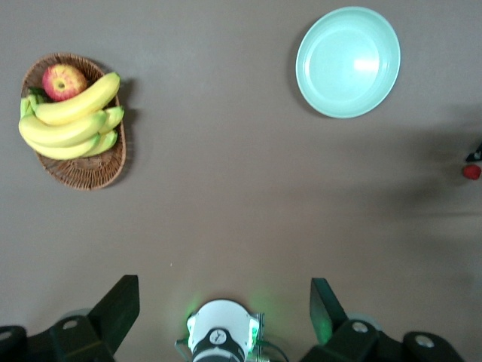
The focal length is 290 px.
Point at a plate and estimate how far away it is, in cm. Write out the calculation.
Location: (349, 52)
Endpoints: (296, 62), (399, 62)
Apparent size = 399 − 296 = 103 px
Real size ≈ 19.8 cm
Depth = focal length × real size / apparent size = 290 × 19.8 / 103 = 55.7 cm
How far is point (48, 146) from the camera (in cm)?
54.7
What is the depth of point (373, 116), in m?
0.609
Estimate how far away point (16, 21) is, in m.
0.580
